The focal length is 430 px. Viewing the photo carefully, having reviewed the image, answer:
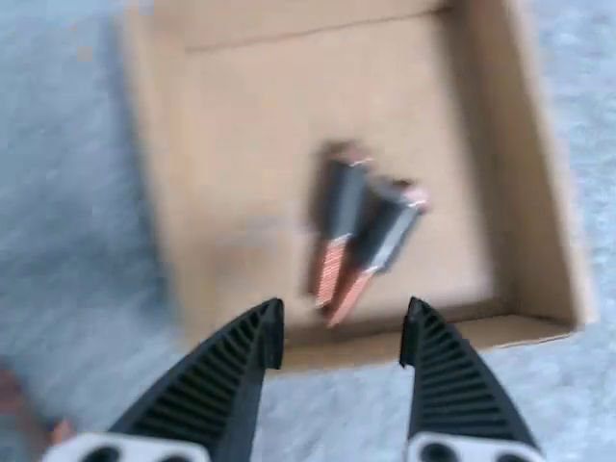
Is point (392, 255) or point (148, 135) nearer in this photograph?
point (148, 135)

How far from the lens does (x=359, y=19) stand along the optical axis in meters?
0.204

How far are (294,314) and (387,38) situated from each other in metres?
0.138

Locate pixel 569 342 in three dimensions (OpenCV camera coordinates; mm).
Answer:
(117, 52, 203)

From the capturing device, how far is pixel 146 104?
0.544ft

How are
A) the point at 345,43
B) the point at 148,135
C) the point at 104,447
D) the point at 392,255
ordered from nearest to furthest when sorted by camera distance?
the point at 104,447 → the point at 148,135 → the point at 392,255 → the point at 345,43

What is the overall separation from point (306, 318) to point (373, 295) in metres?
0.033

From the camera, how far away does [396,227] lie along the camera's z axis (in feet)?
0.607

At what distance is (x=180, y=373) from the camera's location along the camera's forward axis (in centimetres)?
9.2

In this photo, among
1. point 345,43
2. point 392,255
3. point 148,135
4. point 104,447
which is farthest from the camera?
point 345,43

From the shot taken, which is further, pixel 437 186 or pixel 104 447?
pixel 437 186

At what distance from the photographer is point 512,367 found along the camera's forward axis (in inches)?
7.96

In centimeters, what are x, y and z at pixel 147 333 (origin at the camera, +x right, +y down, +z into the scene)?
(-7.9, 4.7, 20.0)

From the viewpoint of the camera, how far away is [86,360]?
0.198 m

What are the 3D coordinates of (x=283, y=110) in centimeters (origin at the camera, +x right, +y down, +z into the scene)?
(-1.7, -5.7, 20.6)

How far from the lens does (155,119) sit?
168 mm

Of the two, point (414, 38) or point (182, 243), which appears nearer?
point (182, 243)

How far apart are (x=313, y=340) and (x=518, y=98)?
0.448 feet

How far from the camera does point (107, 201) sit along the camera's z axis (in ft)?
0.669

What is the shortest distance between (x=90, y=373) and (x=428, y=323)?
16.1cm

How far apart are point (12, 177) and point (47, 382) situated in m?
0.096

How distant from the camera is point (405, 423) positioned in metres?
0.199

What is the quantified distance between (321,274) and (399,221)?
0.136 ft
